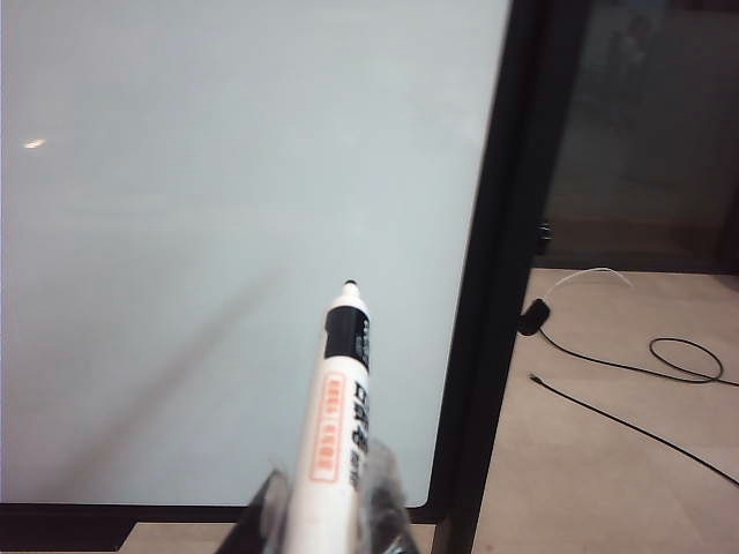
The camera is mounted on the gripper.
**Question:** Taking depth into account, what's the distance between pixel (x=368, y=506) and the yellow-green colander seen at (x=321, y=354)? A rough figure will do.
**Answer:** Not in view

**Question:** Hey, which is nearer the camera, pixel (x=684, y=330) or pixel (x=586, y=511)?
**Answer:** Pixel (x=586, y=511)

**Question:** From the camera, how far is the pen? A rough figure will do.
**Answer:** Approx. 110 mm

